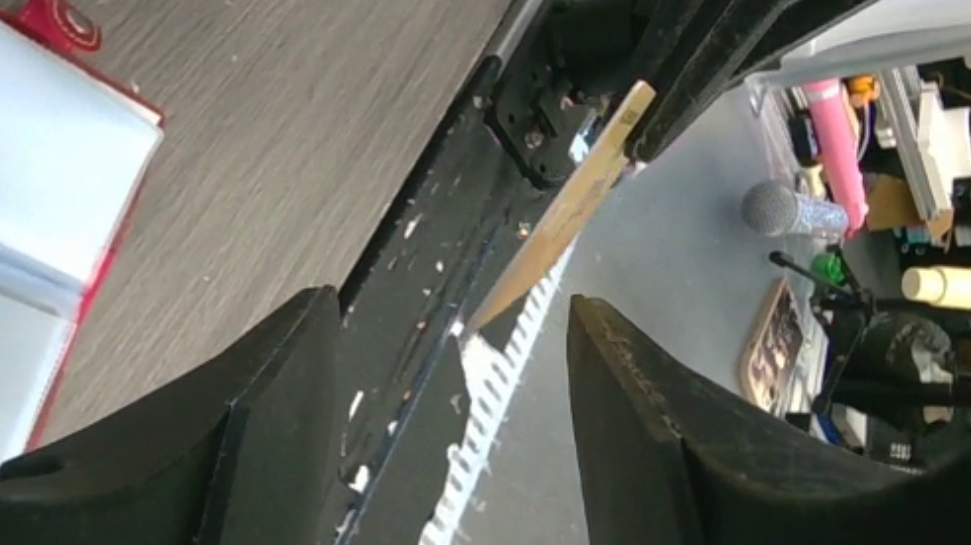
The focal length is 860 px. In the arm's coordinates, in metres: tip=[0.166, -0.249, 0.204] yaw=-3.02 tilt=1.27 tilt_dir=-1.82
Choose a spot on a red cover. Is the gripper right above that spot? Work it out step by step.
Red cover: pixel (54, 12)
Spot straight below the gripper: (1, 338)
Error right in the image ≈ -0.011 m (measured in the arm's xy plane; from this camera angle, the point appears right of the landing spot)
Error up in the image ≈ 0.095 m
Image right, in the arm's axes = (cos(yaw), sin(yaw)) = (cos(-3.02), sin(-3.02)) = (-0.993, -0.121)
Image up, in the arm's axes = (-sin(yaw), cos(yaw)) = (0.121, -0.993)
Move = error right × image right + error up × image up = -0.011 × (-0.993, -0.121) + 0.095 × (0.121, -0.993) = (0.022, -0.093) m
Target = tip + move = (0.166, -0.249) + (0.022, -0.093) = (0.188, -0.342) m
Length of the move = √(0.022² + (-0.093)²) = 0.096 m
Lined up (within 0.02 m)? 0.096 ≥ 0.02, so no
